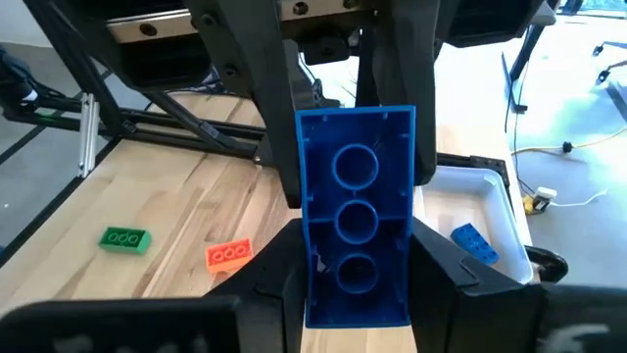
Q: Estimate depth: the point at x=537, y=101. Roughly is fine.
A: Roughly 220 cm.
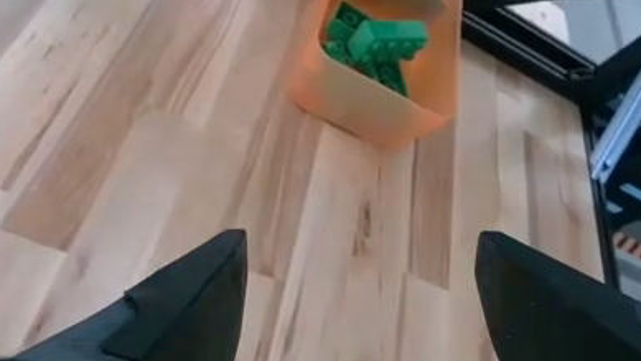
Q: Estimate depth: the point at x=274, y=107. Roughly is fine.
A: Roughly 43 cm.
